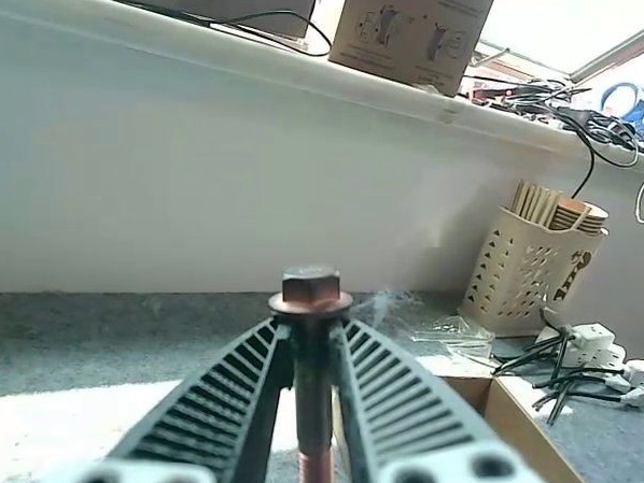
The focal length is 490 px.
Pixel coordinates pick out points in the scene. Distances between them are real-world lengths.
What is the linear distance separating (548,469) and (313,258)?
0.323m

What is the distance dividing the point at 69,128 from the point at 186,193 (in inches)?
4.53

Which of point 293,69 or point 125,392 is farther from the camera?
point 293,69

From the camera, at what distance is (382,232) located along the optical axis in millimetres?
616

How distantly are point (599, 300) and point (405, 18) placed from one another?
2.113 feet

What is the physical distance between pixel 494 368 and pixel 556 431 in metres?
0.095

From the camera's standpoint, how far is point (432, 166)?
1.982 feet

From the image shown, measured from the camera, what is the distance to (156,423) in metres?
0.088

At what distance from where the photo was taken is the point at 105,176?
0.444m

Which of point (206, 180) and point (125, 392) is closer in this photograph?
point (125, 392)

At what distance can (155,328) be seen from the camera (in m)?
0.454

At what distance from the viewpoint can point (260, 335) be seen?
0.385 ft

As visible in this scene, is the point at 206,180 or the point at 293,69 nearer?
the point at 293,69

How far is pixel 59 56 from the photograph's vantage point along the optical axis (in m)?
0.390

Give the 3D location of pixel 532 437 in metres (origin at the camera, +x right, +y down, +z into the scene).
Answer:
(0.167, 0.155, 0.384)

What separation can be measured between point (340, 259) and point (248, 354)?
49.6 cm

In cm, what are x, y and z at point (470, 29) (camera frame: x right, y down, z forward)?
(17.4, -25.0, 57.6)

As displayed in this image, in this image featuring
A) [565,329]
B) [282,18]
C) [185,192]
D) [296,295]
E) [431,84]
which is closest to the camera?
[296,295]

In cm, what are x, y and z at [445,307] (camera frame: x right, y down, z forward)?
(17.0, 9.0, 66.7)

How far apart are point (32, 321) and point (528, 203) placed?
0.584 m

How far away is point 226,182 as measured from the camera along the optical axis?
0.496 m

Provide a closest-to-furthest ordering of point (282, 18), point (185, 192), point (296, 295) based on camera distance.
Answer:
point (296, 295) → point (282, 18) → point (185, 192)

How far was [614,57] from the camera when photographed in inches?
52.38
